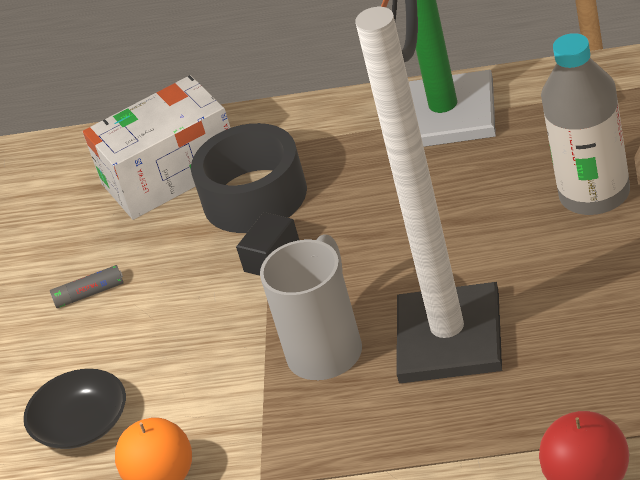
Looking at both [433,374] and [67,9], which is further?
[67,9]

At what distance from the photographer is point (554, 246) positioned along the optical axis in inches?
70.64

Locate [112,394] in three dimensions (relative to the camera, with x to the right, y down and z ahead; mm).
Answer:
(-177, 132, 1761)

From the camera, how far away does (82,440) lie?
173.6 centimetres

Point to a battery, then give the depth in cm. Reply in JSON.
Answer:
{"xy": [86, 286], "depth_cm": 186.4}

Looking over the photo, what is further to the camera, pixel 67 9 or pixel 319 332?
pixel 67 9

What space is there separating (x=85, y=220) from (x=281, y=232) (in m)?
0.23

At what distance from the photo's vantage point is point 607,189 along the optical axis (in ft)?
5.89

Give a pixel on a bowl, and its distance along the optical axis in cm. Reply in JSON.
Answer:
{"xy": [75, 408], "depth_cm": 176.7}

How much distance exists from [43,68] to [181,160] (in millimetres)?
1627

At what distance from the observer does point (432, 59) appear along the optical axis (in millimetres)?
1898

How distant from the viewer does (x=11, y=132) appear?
339.6 centimetres

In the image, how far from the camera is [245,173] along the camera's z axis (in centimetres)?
195.8

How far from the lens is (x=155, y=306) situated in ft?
6.06

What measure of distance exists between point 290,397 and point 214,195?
237 millimetres

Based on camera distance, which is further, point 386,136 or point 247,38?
point 247,38

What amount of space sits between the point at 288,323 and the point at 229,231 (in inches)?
8.88

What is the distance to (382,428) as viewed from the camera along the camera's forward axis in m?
1.68

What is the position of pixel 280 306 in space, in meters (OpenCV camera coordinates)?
(-0.032, 0.054, 1.684)
